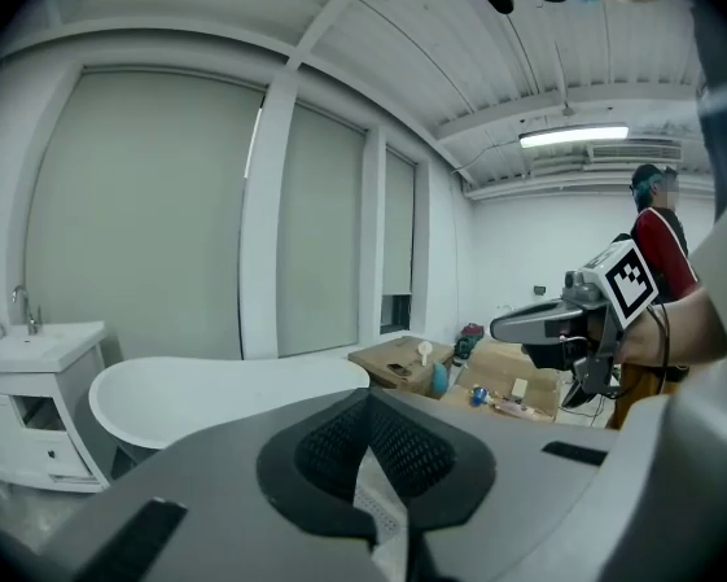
- I need to know if the spot at (297, 230) is closer than 190 cm to the camera. Write 1 for yes and 0 for no.
- 1
- camera distance: the spot at (296, 287) less than the spot at (482, 193)? Write 1 for yes and 0 for no.
- 1
- distance from the spot at (482, 193) to the spot at (296, 287)?
- ~310 cm
- How much distance separates the camera from the spot at (533, 180)?
- ~198 cm
- For the spot at (283, 174) and the spot at (403, 389), whose distance to the camera is larger?
- the spot at (283, 174)
